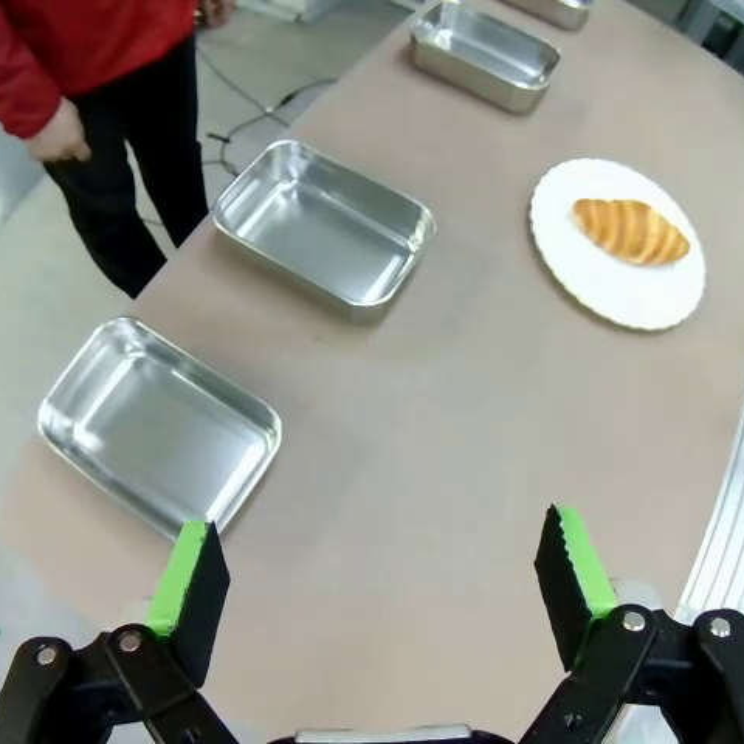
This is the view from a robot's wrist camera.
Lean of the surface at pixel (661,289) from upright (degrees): 83
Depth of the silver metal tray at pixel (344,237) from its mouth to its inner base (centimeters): 5.1
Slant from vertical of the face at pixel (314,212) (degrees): 88
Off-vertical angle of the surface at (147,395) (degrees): 84
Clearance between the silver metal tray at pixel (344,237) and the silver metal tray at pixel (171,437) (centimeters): 10.0
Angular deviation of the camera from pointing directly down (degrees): 21
